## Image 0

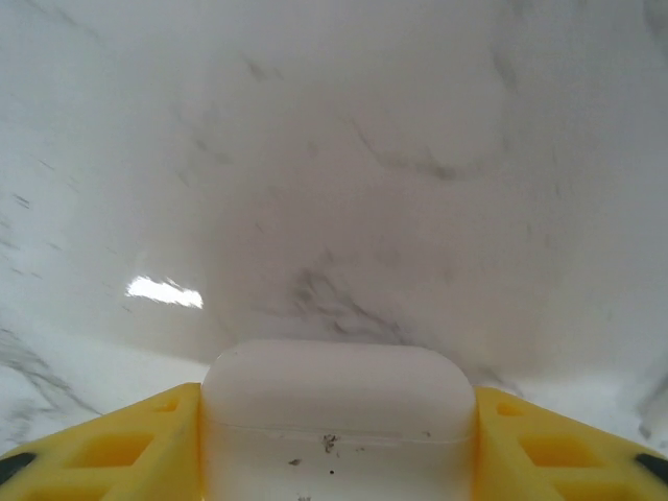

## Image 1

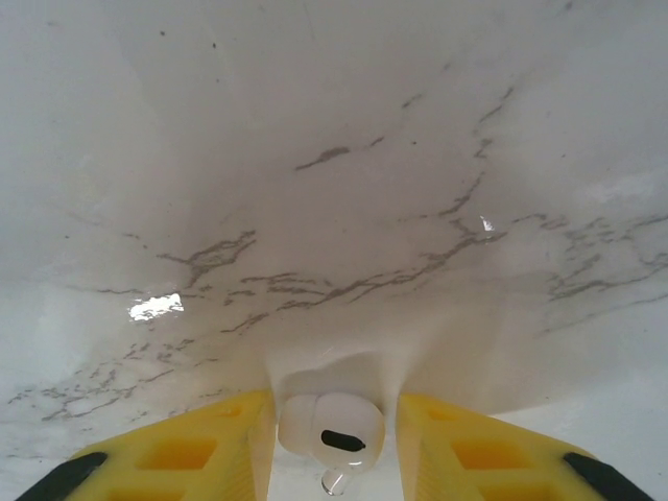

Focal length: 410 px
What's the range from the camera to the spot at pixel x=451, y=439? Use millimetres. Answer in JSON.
{"answer_mm": 68}
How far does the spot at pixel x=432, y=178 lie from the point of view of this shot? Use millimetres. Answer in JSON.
{"answer_mm": 65}
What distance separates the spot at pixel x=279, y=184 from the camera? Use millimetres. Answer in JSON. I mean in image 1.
{"answer_mm": 65}
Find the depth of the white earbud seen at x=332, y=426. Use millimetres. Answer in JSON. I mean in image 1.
{"answer_mm": 81}
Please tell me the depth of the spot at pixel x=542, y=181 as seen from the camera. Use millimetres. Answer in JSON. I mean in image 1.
{"answer_mm": 65}
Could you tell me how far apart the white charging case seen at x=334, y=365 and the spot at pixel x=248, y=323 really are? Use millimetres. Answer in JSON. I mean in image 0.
{"answer_mm": 31}
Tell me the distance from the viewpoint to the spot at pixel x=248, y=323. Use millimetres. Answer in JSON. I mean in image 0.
{"answer_mm": 101}
